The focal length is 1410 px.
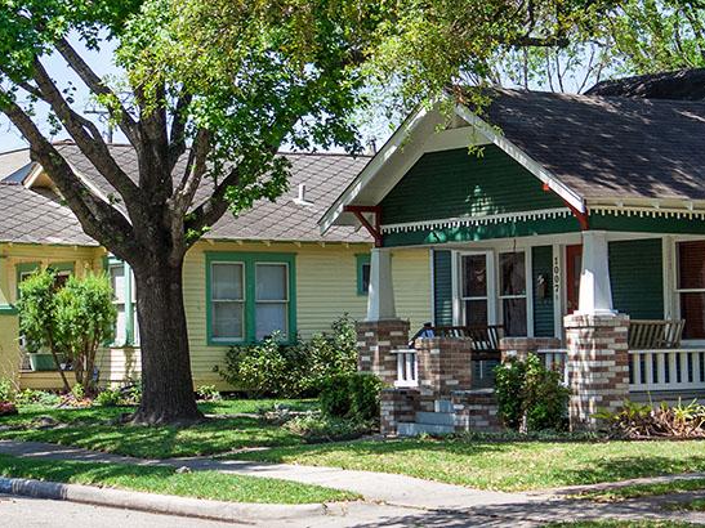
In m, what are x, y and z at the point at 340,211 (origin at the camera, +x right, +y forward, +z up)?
(-0.19, 22.75, 0.84)

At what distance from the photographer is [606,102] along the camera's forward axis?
2279cm

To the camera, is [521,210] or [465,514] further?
[521,210]

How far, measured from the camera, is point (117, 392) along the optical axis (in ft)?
90.7

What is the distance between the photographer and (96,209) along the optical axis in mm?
21555

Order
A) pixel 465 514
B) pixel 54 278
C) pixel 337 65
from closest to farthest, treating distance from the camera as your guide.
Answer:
pixel 465 514, pixel 337 65, pixel 54 278

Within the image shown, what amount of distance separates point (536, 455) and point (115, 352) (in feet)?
47.3

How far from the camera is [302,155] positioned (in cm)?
3473

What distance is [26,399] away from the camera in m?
28.5

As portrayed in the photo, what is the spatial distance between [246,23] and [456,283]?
868 centimetres

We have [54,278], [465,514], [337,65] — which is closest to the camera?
[465,514]

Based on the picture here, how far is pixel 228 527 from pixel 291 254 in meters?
17.0

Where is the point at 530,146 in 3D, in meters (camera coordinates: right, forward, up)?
(2.50, 20.00, 1.66)

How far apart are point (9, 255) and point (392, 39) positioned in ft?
47.0

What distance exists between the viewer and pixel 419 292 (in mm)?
31655

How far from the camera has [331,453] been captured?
57.9ft

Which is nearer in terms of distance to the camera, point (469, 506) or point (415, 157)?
point (469, 506)

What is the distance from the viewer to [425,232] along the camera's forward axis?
22.1 m

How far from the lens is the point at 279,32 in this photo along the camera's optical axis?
1777 centimetres

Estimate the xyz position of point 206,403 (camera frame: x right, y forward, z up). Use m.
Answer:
(-2.76, 26.64, -2.65)

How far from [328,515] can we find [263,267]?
54.2 ft

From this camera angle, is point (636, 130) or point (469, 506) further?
point (636, 130)

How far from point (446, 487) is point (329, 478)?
147 cm
